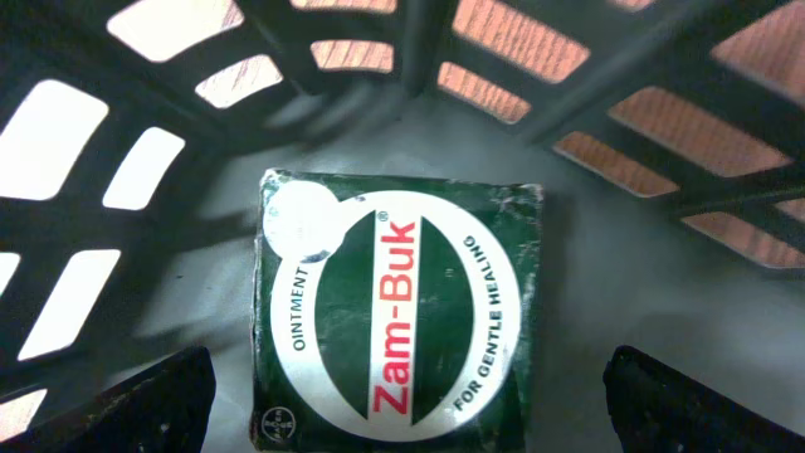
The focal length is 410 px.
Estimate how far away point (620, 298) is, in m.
0.104
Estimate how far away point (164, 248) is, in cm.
10.6
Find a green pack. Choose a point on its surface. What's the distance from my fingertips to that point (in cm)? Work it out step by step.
Where the fingertips would meet: pixel (401, 371), depth: about 9.5 cm
Green pack: pixel (398, 269), depth: about 9.2 cm
Ahead = object depth - fingertip depth = 9.2 - 9.5 = -0.3 cm
Right of the fingertips: about -0.1 cm
Down from the fingertips: about -2.4 cm
Straight-line distance = sqrt(ahead^2 + right^2 + down^2) = sqrt((-0.3)^2 + (-0.1)^2 + (-2.4)^2) = 2.4 cm
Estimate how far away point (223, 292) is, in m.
0.110
